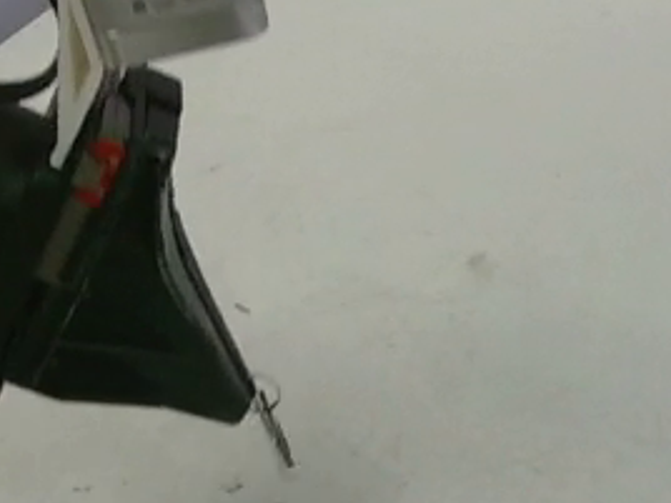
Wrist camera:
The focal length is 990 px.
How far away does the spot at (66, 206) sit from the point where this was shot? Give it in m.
The depth is 0.263 metres.
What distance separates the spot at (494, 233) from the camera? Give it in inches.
It's 19.3 inches away.
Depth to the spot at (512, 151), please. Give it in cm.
The depth is 52.4 centimetres.
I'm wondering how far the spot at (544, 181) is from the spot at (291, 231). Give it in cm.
roughly 13.1 centimetres
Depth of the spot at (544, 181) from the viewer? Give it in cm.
About 50.6 centimetres.
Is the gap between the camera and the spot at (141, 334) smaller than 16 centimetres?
No.
